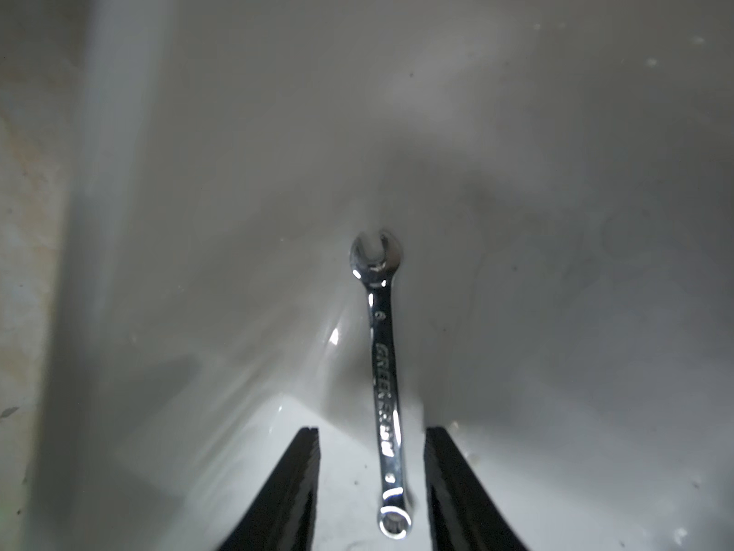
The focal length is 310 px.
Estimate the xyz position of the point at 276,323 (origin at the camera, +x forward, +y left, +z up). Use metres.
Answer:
(0.096, 0.029, -0.014)

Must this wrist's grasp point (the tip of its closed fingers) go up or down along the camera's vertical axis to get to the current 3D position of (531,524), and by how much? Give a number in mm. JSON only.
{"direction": "down", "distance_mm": 27}

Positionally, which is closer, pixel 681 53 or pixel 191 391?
pixel 681 53

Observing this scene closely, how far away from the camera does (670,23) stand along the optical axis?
67 mm

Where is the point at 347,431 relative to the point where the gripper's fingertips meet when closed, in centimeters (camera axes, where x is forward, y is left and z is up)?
(0.8, 0.3, 0.1)

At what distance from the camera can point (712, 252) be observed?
79mm

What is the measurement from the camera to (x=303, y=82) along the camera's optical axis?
0.250ft

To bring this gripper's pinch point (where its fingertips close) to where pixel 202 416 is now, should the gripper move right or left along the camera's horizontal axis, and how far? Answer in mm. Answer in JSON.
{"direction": "left", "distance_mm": 55}

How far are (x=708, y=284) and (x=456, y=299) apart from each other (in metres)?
0.060

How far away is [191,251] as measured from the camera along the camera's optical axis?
0.300 feet

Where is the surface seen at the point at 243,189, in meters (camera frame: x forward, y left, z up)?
(0.085, 0.035, 0.023)

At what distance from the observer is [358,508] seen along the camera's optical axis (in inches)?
4.39

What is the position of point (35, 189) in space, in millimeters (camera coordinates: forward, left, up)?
(90, 102, 25)

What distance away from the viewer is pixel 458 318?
0.297ft

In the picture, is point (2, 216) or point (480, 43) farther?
point (2, 216)

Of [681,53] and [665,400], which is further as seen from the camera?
[665,400]

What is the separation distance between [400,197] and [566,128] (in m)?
0.041

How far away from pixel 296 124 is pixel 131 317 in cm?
8.0

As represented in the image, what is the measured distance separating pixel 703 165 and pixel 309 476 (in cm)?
11.9

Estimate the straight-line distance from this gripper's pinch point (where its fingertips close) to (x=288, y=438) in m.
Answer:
0.026

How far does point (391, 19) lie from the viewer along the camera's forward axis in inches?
2.81

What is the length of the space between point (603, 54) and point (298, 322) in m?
0.097

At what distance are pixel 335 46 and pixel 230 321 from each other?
3.08 inches

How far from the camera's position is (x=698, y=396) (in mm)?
88

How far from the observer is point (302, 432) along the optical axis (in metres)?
0.089
